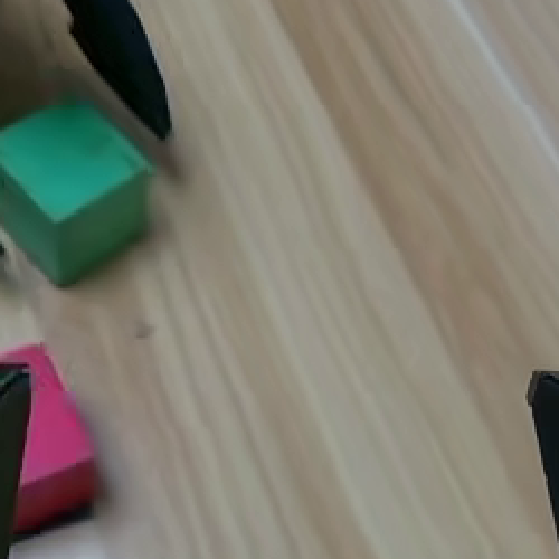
the red block near (57, 468) camera depth (cm)	25.0
the green block near (68, 177)_width (cm)	5.2
